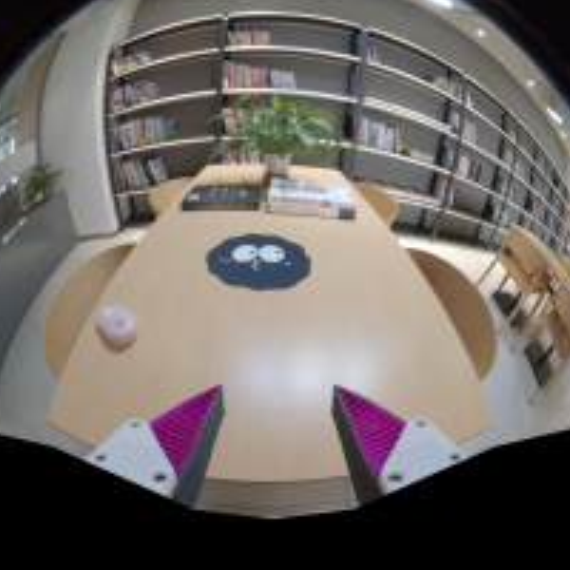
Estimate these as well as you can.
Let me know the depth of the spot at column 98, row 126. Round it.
1.36 m

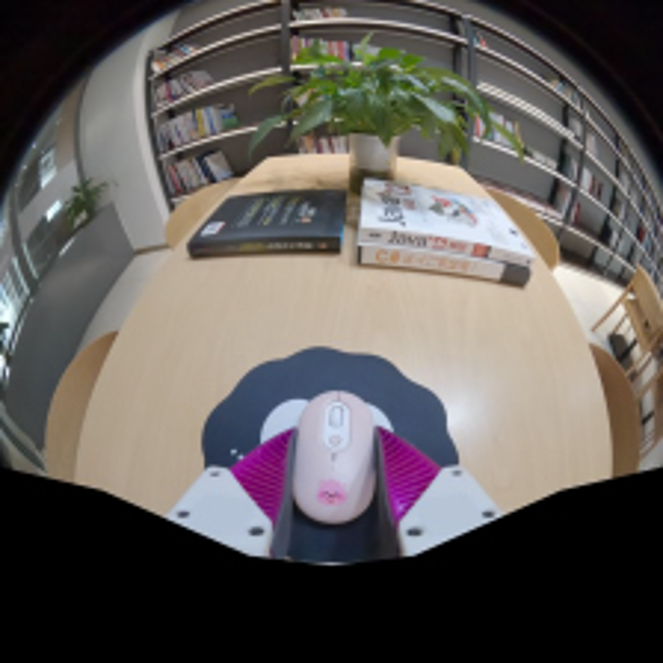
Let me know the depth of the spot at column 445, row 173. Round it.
0.64 m

